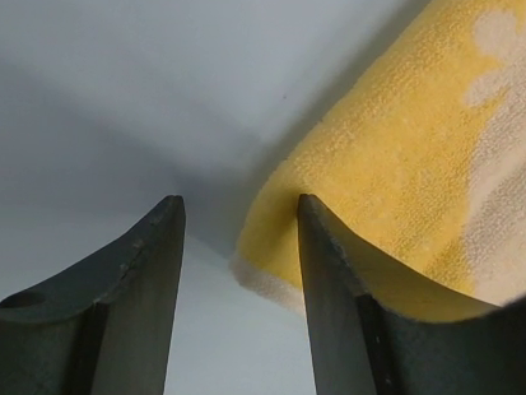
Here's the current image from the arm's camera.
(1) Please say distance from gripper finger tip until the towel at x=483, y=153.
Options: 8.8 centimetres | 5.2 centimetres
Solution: 8.8 centimetres
